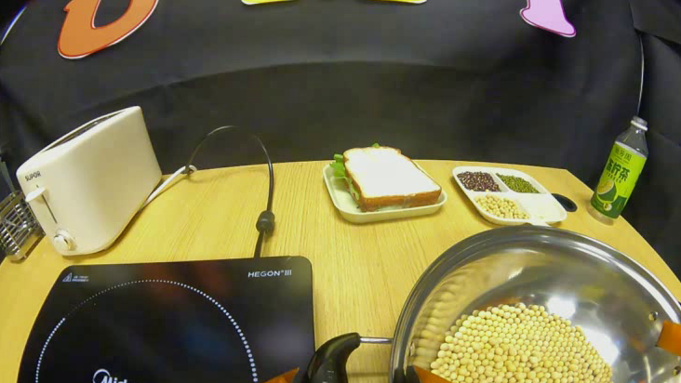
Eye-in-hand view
Range to the spot at pixel (341, 149), in meters? A rough figure will do.

The spot at pixel (341, 149) lies at roughly 0.60 meters from the camera.

Range to the spot at pixel (300, 153), in meters? A rough figure will do.

The spot at pixel (300, 153) lies at roughly 0.60 meters from the camera.

Range to the spot at pixel (245, 91), in meters? A rough figure will do.

The spot at pixel (245, 91) lies at roughly 0.52 meters from the camera.

Range to the spot at pixel (393, 234), in meters? A rough figure will do.

The spot at pixel (393, 234) lies at roughly 0.32 meters from the camera.

Range to the spot at pixel (501, 265), in meters? A rough figure will do.

The spot at pixel (501, 265) lies at roughly 0.20 meters from the camera.

Range to the spot at pixel (235, 155), in meters? A rough figure will do.

The spot at pixel (235, 155) lies at roughly 0.57 meters from the camera.

Along the viewing direction, how far away is the spot at pixel (294, 334), in meters? A rough figure will do.

Relative to the camera, the spot at pixel (294, 334) sits at a depth of 0.16 meters.

what is distance between the spot at pixel (341, 149) and the spot at pixel (294, 334)
(in meters) A rough figure will do.

Taking depth into account, the spot at pixel (341, 149) and the spot at pixel (294, 334) are 0.48 meters apart.

